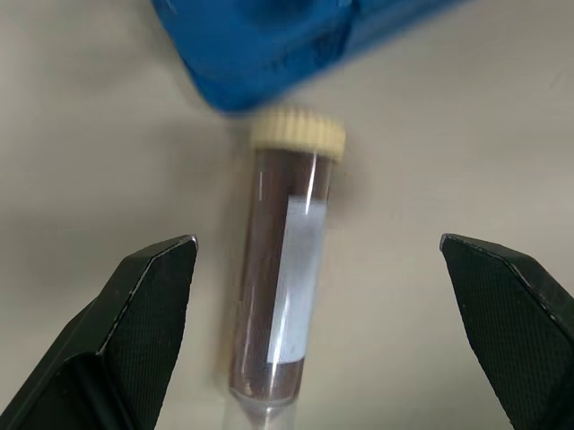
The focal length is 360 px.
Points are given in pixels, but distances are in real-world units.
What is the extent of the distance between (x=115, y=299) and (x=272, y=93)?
0.109 metres

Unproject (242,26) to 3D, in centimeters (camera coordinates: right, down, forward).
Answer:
(-1.4, -5.9, 11.0)

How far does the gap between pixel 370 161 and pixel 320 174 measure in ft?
0.099

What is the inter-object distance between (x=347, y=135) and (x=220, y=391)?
0.122 m

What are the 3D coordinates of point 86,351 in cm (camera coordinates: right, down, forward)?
(-3.2, 2.2, 5.6)

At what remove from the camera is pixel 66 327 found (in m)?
0.062

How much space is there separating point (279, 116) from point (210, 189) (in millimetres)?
43

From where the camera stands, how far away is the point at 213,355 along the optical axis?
0.151 metres

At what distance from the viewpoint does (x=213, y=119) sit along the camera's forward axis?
149 mm

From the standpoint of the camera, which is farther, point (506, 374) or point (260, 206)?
point (260, 206)

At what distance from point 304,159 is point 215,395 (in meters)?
0.105

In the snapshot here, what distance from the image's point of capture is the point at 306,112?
152mm

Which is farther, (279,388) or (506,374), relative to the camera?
(279,388)

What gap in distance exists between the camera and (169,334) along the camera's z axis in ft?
0.262

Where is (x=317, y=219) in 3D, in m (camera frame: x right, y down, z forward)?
(0.011, 0.001, 0.133)

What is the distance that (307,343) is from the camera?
0.495 feet

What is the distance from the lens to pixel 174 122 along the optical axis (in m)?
0.148

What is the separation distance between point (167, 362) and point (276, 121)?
87 millimetres

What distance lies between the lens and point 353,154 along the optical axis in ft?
0.496

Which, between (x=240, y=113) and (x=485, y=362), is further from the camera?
(x=240, y=113)

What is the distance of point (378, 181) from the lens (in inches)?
5.94
